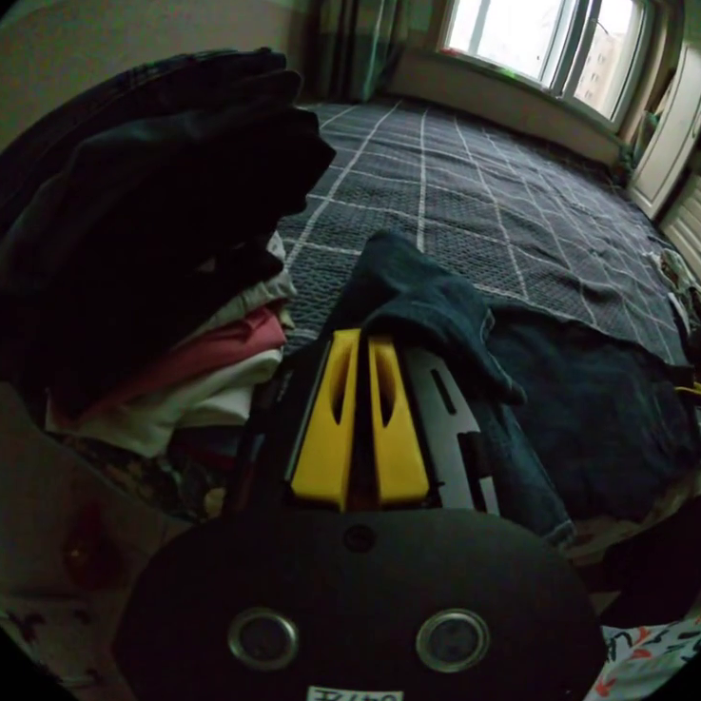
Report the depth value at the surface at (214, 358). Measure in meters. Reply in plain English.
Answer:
From the viewpoint of this photo, the surface at (214, 358) is 0.312 m away.
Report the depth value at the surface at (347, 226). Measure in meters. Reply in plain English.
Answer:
From the viewpoint of this photo, the surface at (347, 226) is 0.567 m away.
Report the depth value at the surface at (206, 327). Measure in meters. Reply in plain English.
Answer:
From the viewpoint of this photo, the surface at (206, 327) is 0.301 m away.
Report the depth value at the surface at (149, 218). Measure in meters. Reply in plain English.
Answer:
From the viewpoint of this photo, the surface at (149, 218) is 0.169 m away.
